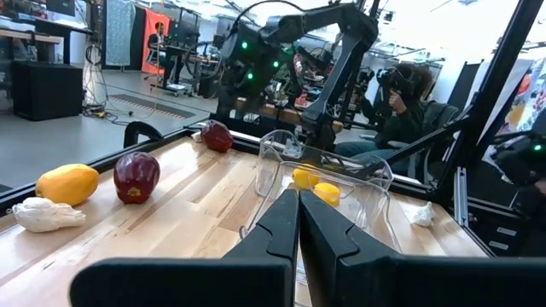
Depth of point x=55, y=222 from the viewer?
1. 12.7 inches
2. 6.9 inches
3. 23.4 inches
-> 1
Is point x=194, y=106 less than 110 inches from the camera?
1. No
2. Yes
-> 1
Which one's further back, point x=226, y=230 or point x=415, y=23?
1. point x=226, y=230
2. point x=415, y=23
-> 2
